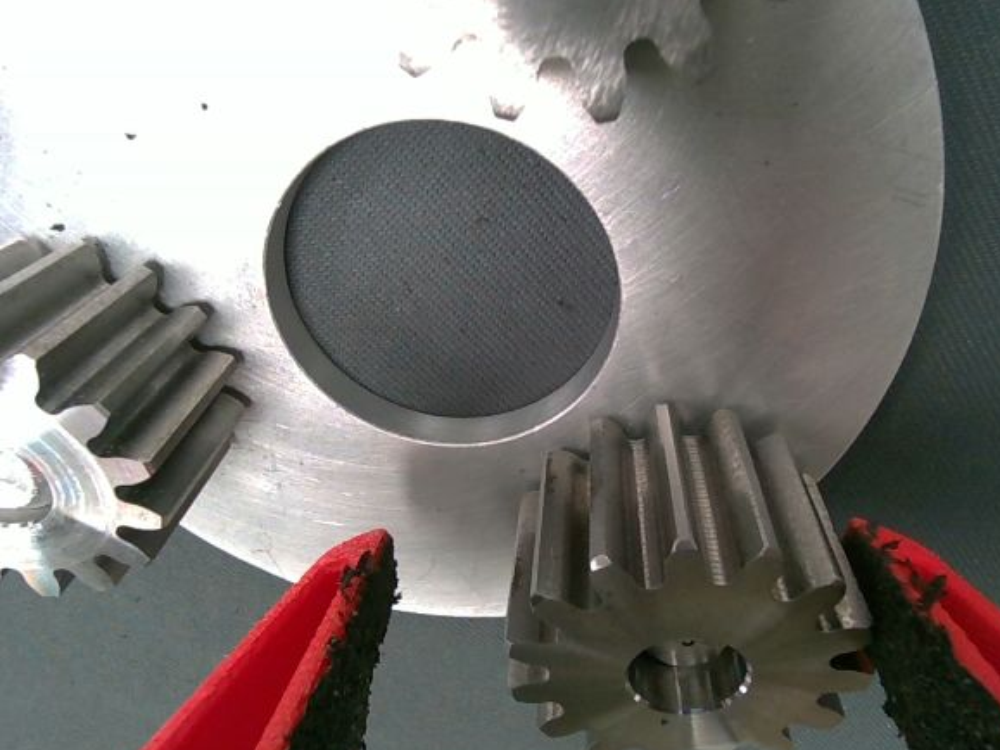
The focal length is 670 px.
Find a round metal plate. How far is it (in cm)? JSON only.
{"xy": [765, 196], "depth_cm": 8.8}
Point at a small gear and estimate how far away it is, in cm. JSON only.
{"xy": [581, 14], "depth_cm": 7.1}
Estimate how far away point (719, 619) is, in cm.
8.1
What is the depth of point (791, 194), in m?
0.09
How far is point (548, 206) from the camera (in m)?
0.09
